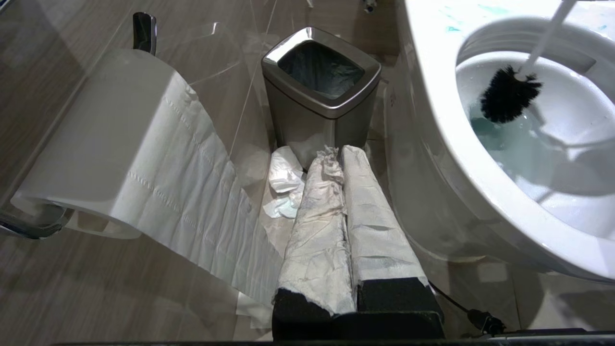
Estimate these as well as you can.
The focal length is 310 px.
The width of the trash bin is 257 millimeters.
